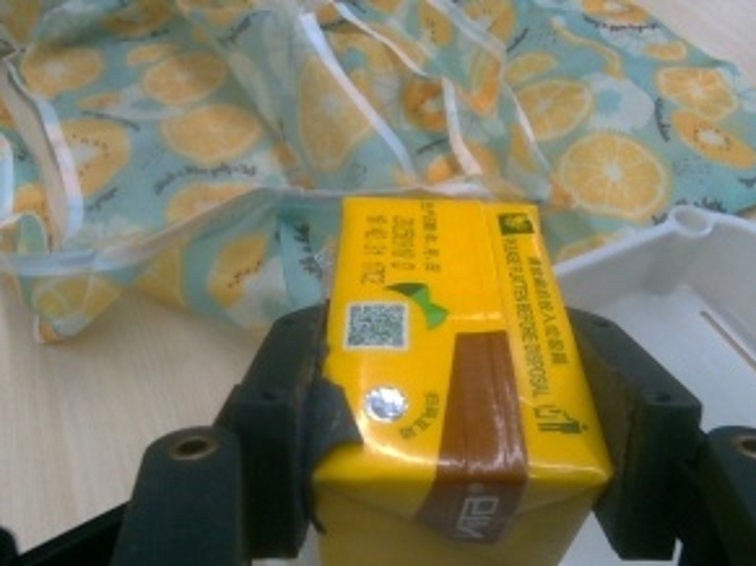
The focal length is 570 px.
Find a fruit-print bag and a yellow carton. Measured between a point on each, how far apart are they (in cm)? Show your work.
Fruit-print bag: at (162, 131), depth ≈ 28.6 cm
Yellow carton: at (453, 502), depth ≈ 7.6 cm
Gap in the image plane ≈ 17.0 cm
Depth gap = 28.6 - 7.6 = 21.0 cm
Total distance = √(gap in the image plane² + depth gap²) = √(17.0² + 21.0²) = 27.0 cm
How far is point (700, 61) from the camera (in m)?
0.35
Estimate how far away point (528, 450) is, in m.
0.07
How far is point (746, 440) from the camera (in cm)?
6.8
